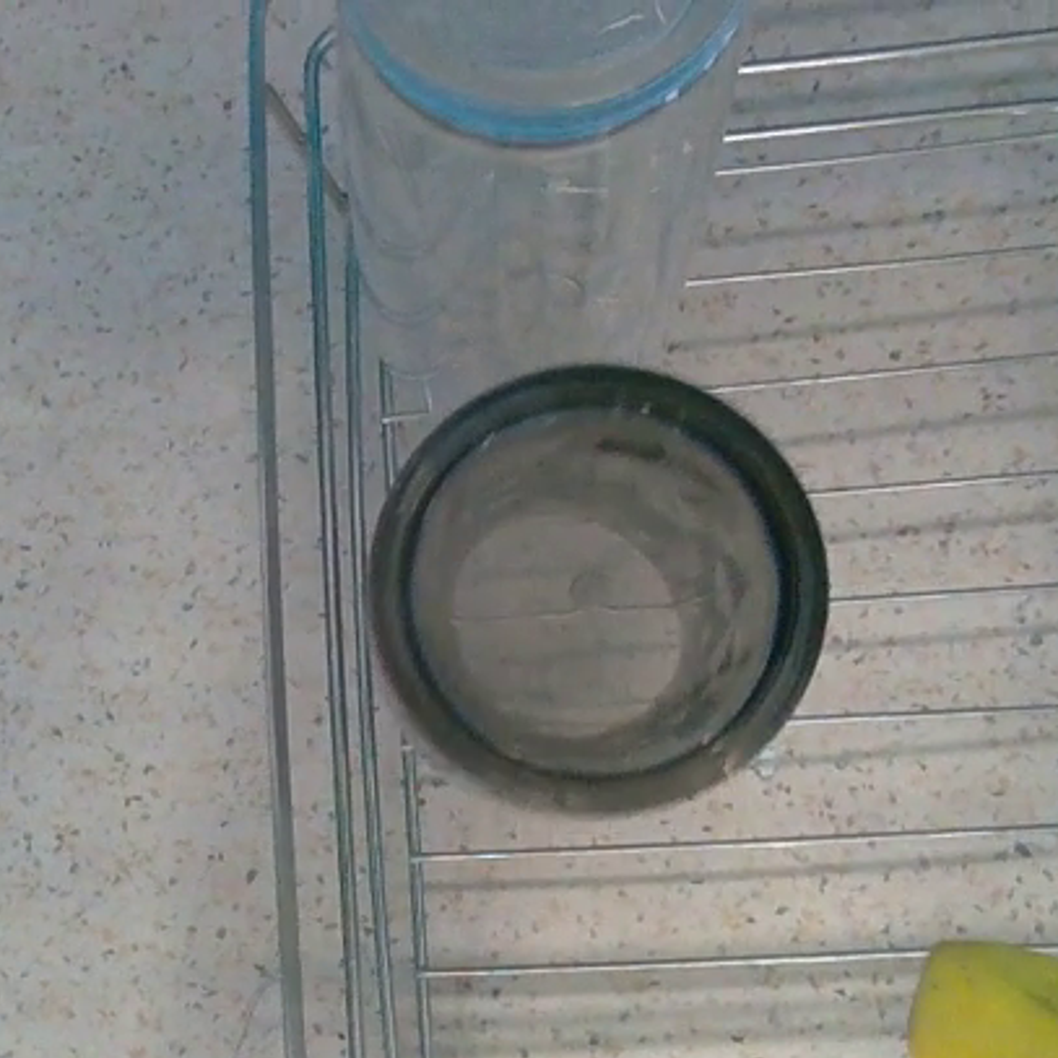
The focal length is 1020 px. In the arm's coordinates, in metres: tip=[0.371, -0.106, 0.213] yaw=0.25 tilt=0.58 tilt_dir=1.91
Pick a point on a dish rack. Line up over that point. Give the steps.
Dish rack: at (573, 1028)
Where the gripper would land: (452, 817)
Error right in the image ≈ 0.033 m
Error up in the image ≈ -0.059 m
Image right, in the arm's axes = (cos(yaw), sin(yaw)) = (cos(0.25), sin(0.25)) = (0.969, 0.247)
Image up, in the arm's axes = (-sin(yaw), cos(yaw)) = (-0.247, 0.969)
Move = error right · image right + error up · image up = 0.033 · (0.969, 0.247) + (-0.059) · (-0.247, 0.969) = (0.047, -0.049) m
New position = tip + move = (0.371, -0.106) + (0.047, -0.049) = (0.418, -0.155) m
Length of the move = √(0.047² + (-0.049)²) = 0.068 m
Lined up already (within 0.02 m)? 0.068 ≥ 0.02, so no
